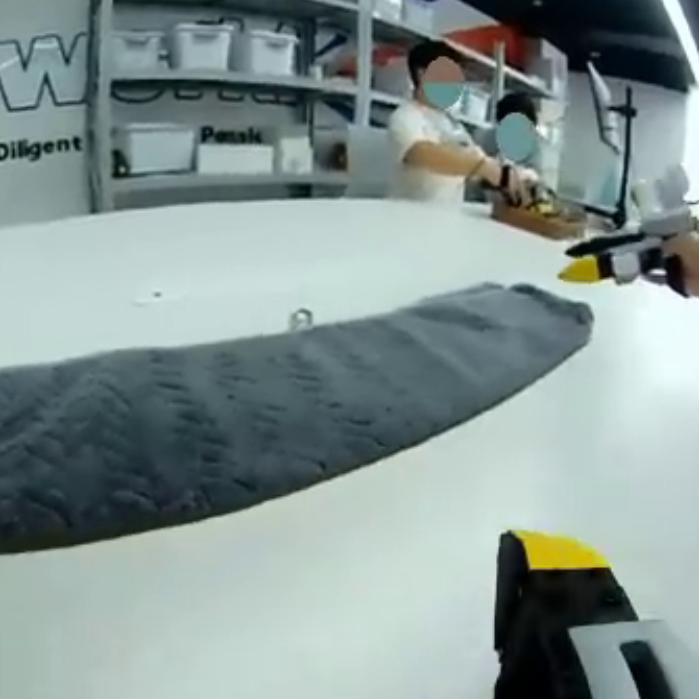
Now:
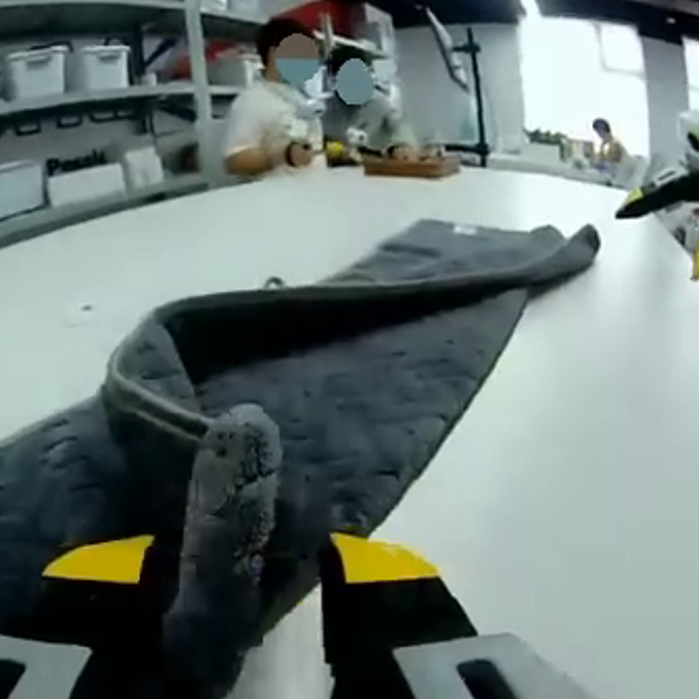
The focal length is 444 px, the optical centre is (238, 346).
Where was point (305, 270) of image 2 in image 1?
[351, 305]
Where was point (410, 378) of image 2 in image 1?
[326, 428]
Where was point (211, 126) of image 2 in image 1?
[364, 132]
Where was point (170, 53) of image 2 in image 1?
[339, 50]
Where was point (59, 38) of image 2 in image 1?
[233, 14]
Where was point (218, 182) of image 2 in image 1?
[355, 188]
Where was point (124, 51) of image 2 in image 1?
[292, 41]
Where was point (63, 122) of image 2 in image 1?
[224, 95]
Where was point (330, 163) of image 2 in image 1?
[464, 197]
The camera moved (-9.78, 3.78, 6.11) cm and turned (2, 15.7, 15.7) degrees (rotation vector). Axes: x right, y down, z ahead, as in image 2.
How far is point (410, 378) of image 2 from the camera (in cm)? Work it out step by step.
Same point in image 1: (326, 428)
Lens distortion: too large to triangulate
Depth by eye ≈ 22.4 cm
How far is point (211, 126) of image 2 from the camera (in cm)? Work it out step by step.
Same point in image 1: (364, 132)
Lens distortion: too large to triangulate
Depth by eye ≈ 178.1 cm
